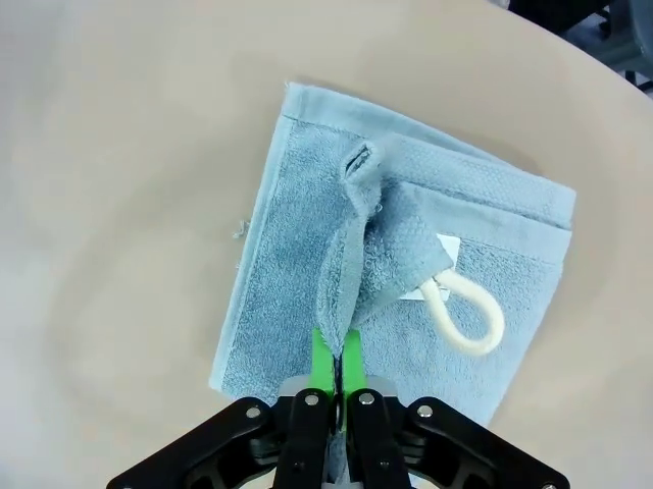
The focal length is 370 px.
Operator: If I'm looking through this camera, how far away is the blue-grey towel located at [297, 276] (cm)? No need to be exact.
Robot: Roughly 19 centimetres.
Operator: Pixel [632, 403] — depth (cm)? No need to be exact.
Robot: Roughly 24 centimetres.
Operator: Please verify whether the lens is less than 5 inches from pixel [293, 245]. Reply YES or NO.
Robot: NO.
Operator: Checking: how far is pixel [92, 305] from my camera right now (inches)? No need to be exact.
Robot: Roughly 8 inches.
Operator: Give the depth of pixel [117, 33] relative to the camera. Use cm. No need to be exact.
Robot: Roughly 16 centimetres.
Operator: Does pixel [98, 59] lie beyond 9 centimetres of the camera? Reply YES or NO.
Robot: YES.
